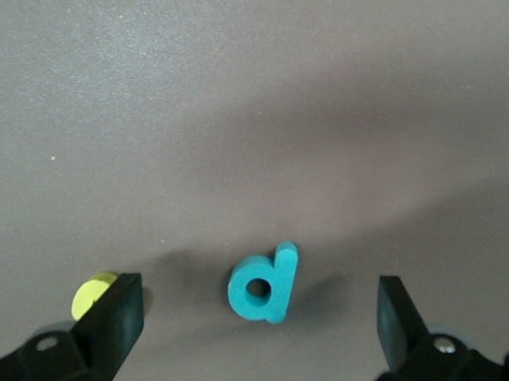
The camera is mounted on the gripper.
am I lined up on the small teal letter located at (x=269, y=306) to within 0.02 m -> yes
